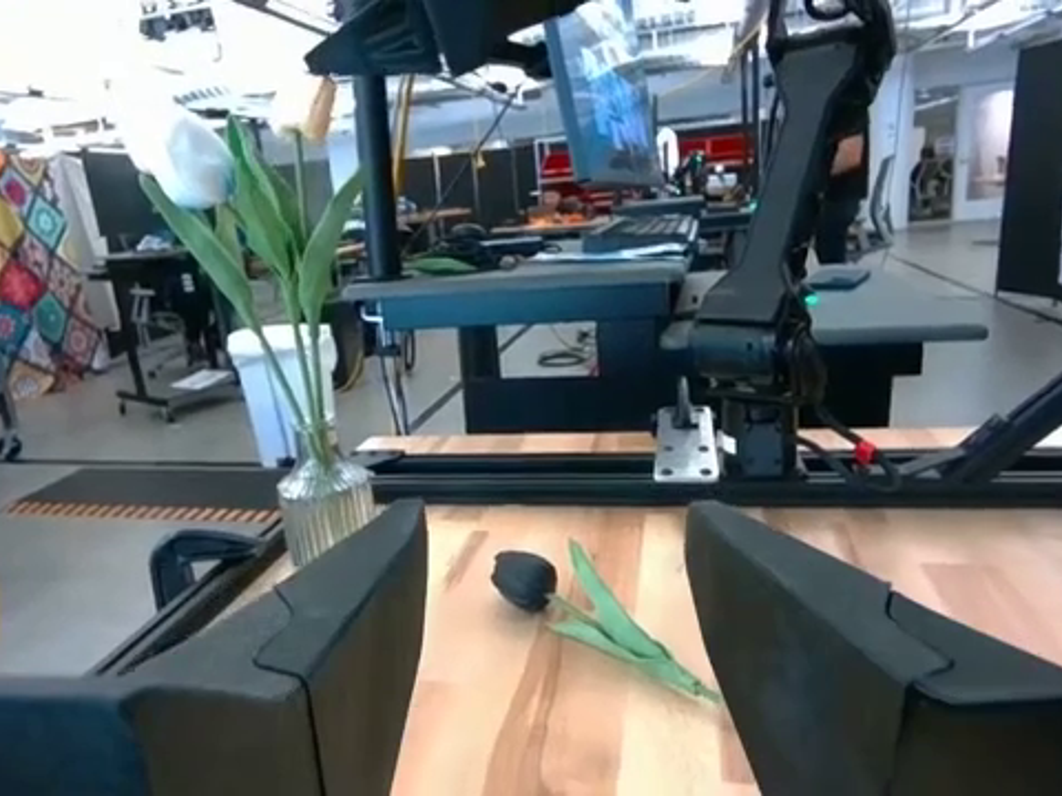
Report the depth value at the dark tulip. Use millimetres. Write N/A for anything that's not in the picture.

435 mm

